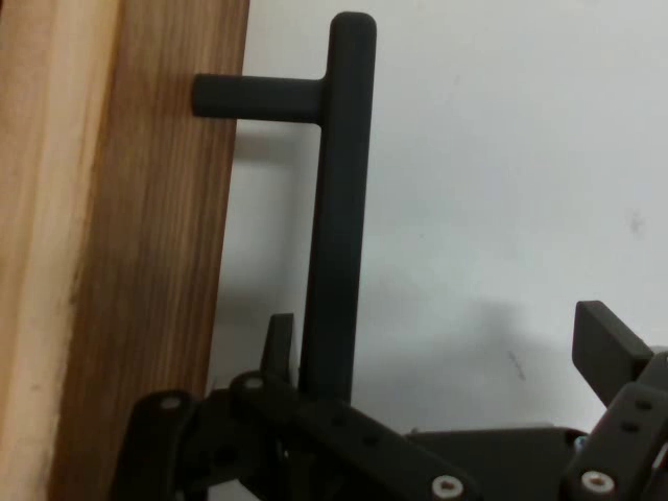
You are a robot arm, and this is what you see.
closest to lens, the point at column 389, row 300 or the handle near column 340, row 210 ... handle near column 340, row 210
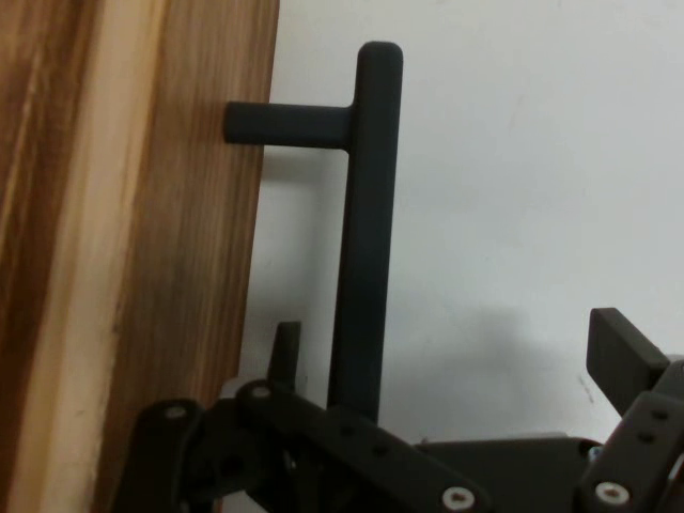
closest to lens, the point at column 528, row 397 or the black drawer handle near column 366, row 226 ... black drawer handle near column 366, row 226
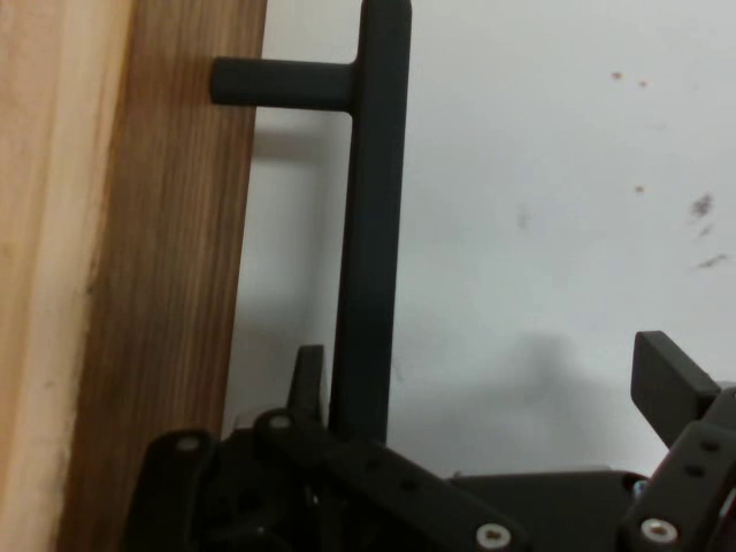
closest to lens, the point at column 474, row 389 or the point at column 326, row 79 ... point at column 326, row 79
